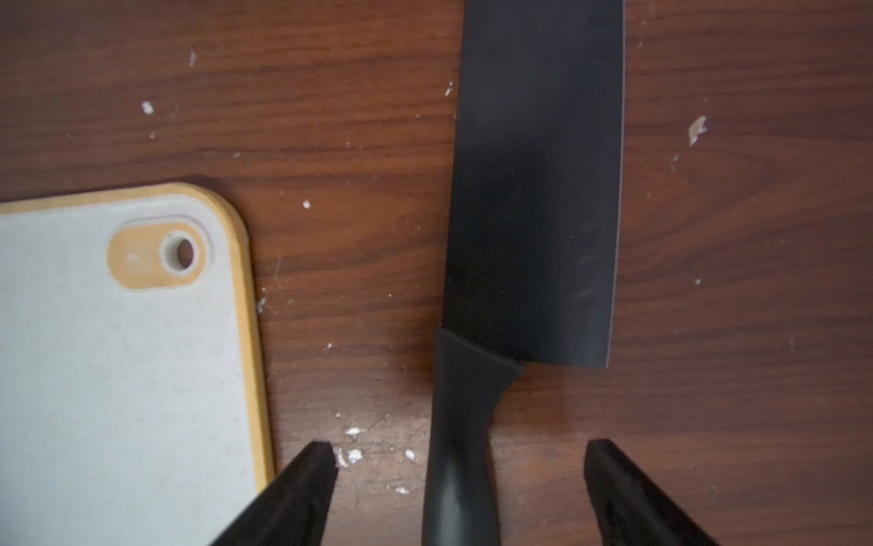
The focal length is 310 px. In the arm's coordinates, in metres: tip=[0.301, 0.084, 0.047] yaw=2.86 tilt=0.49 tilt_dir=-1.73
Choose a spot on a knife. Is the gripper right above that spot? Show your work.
Knife: at (533, 189)
Where the gripper would land: (449, 413)
Error right in the picture ≈ 0.033 m
Error up in the picture ≈ 0.083 m
Picture right, in the arm's axes = (cos(yaw), sin(yaw)) = (cos(2.86), sin(2.86)) = (-0.961, 0.278)
Picture up, in the arm's axes = (-sin(yaw), cos(yaw)) = (-0.278, -0.961)
Move = error right × picture right + error up × picture up = 0.033 × (-0.961, 0.278) + 0.083 × (-0.278, -0.961) = (-0.055, -0.071) m
Goal = tip + move = (0.301, 0.084) + (-0.055, -0.071) = (0.246, 0.013) m
Length of the move = √((-0.055)² + (-0.071)²) = 0.090 m
Lined up (within 0.02 m)? 0.090 ≥ 0.02, so no
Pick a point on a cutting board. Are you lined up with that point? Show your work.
Cutting board: at (117, 354)
Where the gripper would land: (449, 413)
Error right in the picture ≈ -0.145 m
Error up in the picture ≈ 0.018 m
Picture right, in the arm's axes = (cos(yaw), sin(yaw)) = (cos(2.86), sin(2.86)) = (-0.961, 0.278)
Picture up, in the arm's axes = (-sin(yaw), cos(yaw)) = (-0.278, -0.961)
Move = error right × picture right + error up × picture up = -0.145 × (-0.961, 0.278) + 0.018 × (-0.278, -0.961) = (0.134, -0.058) m
Goal = tip + move = (0.301, 0.084) + (0.134, -0.058) = (0.435, 0.026) m
Length of the move = √(0.134² + (-0.058)²) = 0.146 m
Lined up (within 0.02 m)? 0.146 ≥ 0.02, so no
